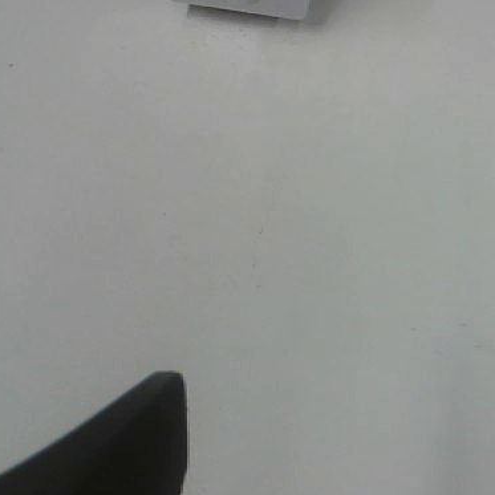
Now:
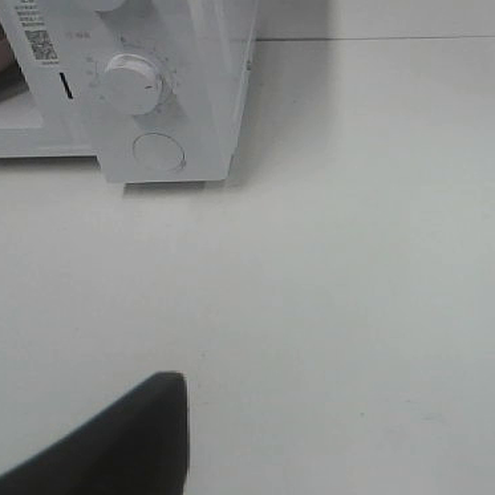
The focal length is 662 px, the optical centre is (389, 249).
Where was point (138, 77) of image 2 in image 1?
out of view
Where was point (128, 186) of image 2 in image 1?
[192, 7]
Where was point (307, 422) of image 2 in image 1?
[359, 337]
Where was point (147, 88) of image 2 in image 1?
out of view
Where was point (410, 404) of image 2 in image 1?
[467, 337]
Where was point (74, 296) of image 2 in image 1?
[130, 139]
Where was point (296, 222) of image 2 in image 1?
[377, 88]
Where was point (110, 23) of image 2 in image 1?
out of view
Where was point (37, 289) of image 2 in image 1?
[90, 122]
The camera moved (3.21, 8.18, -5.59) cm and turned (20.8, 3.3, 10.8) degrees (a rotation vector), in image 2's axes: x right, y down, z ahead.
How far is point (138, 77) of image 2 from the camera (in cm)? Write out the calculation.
Match in image 1: out of view, so can't triangulate
Estimated depth ≈ 42.4 cm
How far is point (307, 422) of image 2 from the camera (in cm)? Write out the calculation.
Match in image 1: (359, 337)
Lens distortion: small
Without the rotation = (359, 337) rotated by (-20.8, -3.3, -10.8) degrees = (358, 615)
Disparity in y = 615 − 422 = 193 px
Pixels from centre = 615 − 249 = 366 px
Depth = (focal length × move down − pixels from centre × move ahead) ÷ disparity = (662 × 8.18 − 366 × (-5.59)) ÷ 193 = (5415.16 − (-2045.94)) ÷ 193 = 7461.1 ÷ 193 = 38.7 cm
